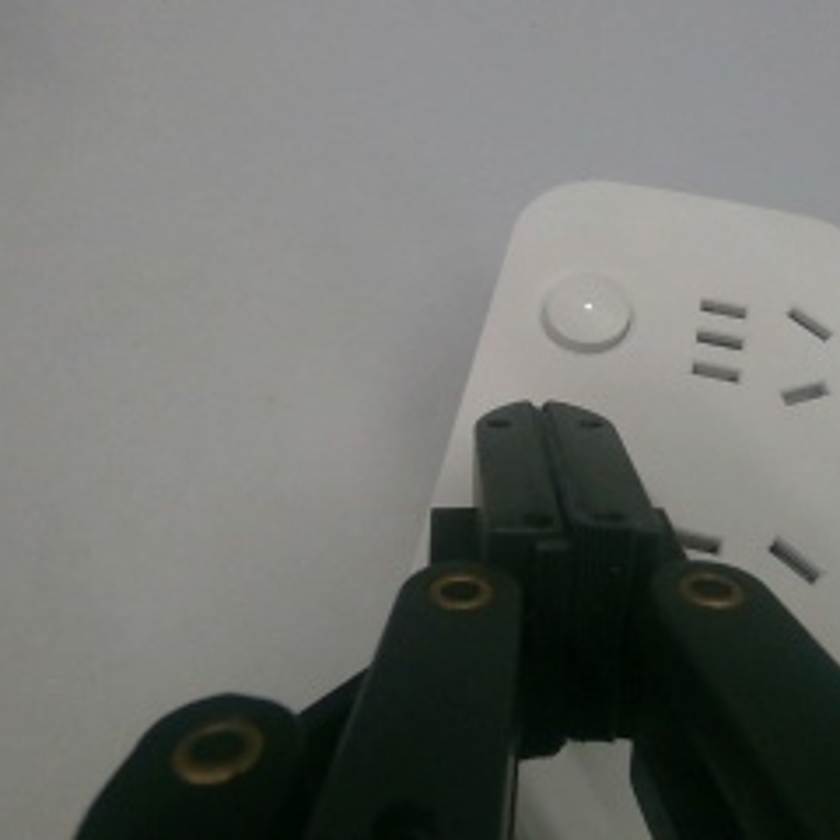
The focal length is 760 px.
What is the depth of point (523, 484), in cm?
8.0
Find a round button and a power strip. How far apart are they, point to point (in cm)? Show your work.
Round button: at (586, 306), depth ≈ 12.7 cm
Power strip: at (687, 316), depth ≈ 12.7 cm
Difference in the image plane ≈ 1.7 cm
Depth difference = 12.7 - 12.7 = 0.0 cm
Total distance = √(difference in the image plane² + depth difference²) = √(1.7² + 0.0²) = 1.7 cm
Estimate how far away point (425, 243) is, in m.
0.178
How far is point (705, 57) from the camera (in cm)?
20.7
